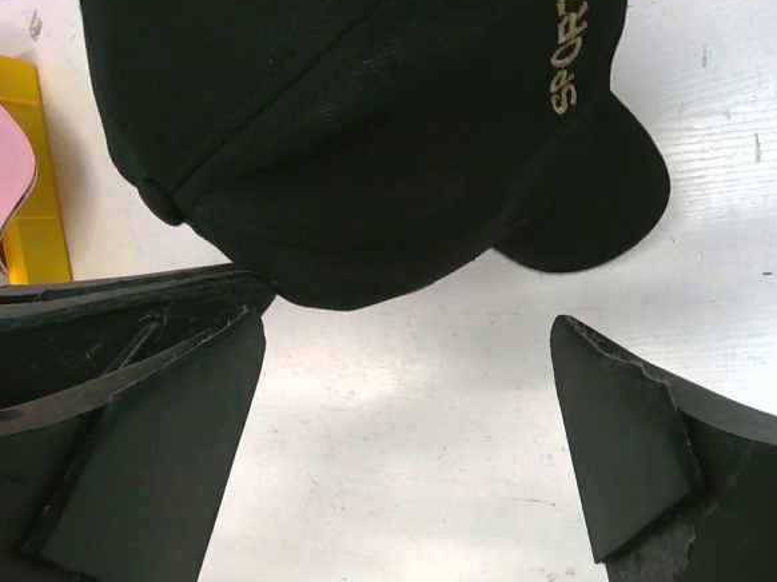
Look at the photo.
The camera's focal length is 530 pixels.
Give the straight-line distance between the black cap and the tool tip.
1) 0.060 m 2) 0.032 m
1)
